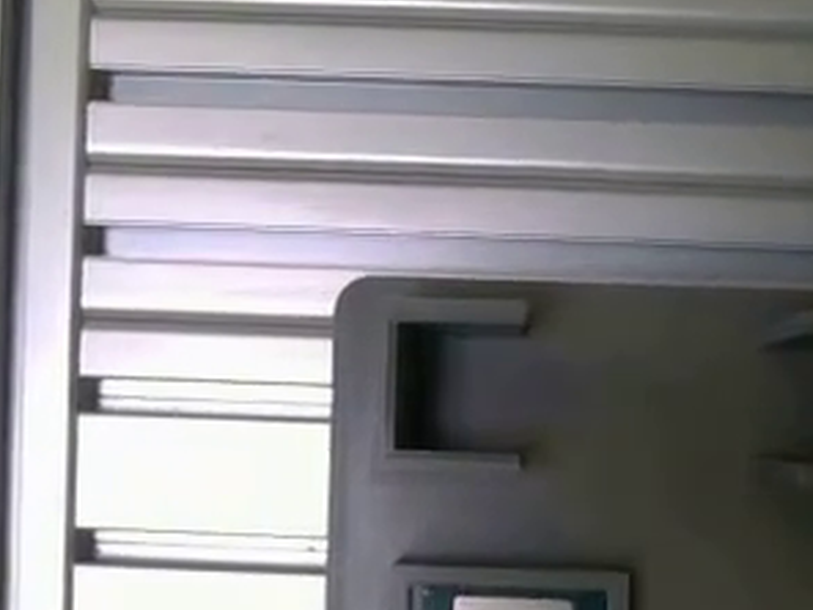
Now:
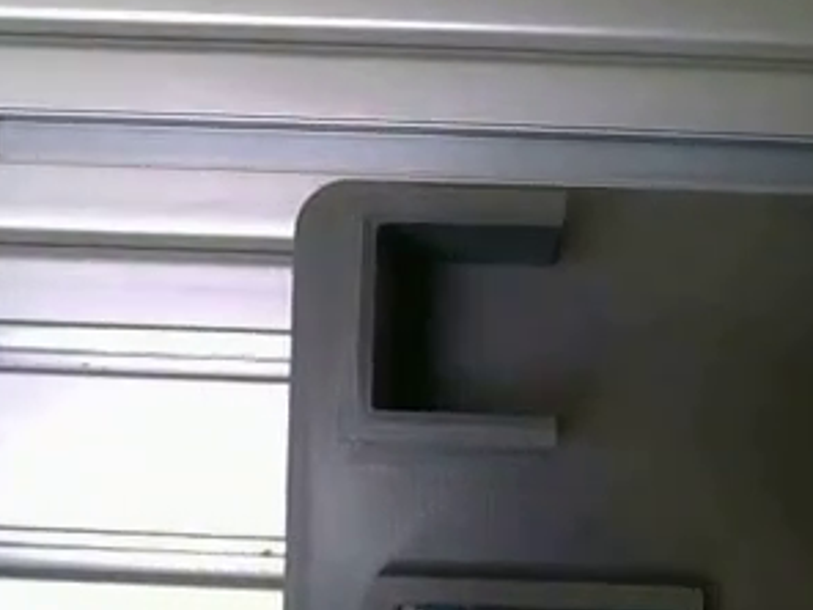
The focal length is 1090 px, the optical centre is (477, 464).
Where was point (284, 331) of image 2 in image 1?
[327, 384]
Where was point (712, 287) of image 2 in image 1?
[638, 354]
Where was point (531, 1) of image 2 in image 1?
[507, 142]
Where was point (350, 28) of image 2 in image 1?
[373, 162]
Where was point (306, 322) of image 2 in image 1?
[342, 381]
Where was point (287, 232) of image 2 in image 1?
[328, 312]
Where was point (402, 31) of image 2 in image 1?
[412, 164]
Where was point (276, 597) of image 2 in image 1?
[320, 581]
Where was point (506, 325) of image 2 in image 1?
[488, 382]
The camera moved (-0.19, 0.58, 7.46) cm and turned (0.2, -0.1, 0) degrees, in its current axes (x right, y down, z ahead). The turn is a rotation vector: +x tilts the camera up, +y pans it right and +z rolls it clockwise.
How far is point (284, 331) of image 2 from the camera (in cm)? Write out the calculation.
Match in image 1: (327, 384)
Lens distortion: small
Without the rotation = (327, 384) rotated by (-0.2, 0.1, 0) degrees = (329, 388)
Disparity in y = 388 - 331 = 57 px
Pixels from centre = 388 - 464 = -76 px
Depth = (focal length × move down - pixels from centre × move ahead) / disparity = (1090 × 0.58 - (-76) × 7.46) / 57 = (632.2 - (-566.96)) / 57 = 1199.16 / 57 = 21.0 cm
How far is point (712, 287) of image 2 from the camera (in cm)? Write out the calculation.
Match in image 1: (638, 354)
Lens distortion: small
Without the rotation = (638, 354) rotated by (-0.2, 0.1, 0) degrees = (640, 358)
Disparity in x = 640 - 712 = -72 px
Pixels from centre = 640 - 477 = 163 px
Depth = (focal length × move right - pixels from centre × move ahead) / disparity = (1090 × (-0.19) - 163 × 7.46) / (-72) = (-207.1 - 1215.98) / (-72) = -1423.08 / (-72) = 19.8 cm
